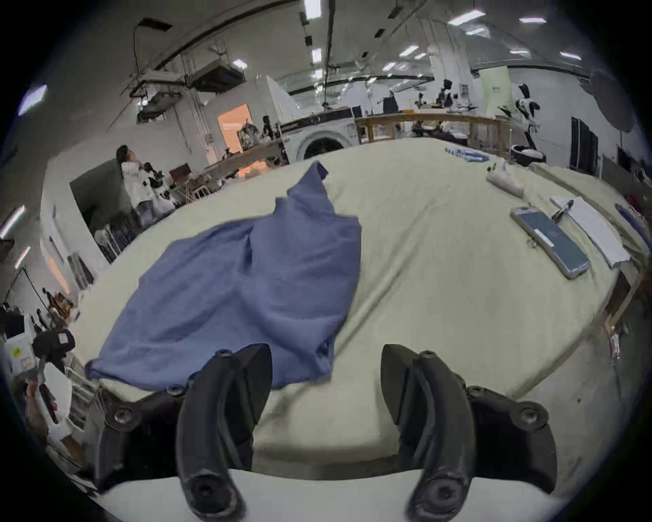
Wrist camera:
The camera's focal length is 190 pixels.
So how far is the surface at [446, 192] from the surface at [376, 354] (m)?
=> About 0.33 m.
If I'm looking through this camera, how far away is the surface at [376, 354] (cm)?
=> About 15 cm.
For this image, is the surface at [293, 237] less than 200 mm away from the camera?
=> No.
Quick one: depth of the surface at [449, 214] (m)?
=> About 0.26 m.
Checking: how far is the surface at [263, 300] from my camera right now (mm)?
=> About 191 mm.
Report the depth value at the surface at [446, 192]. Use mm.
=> About 311 mm.
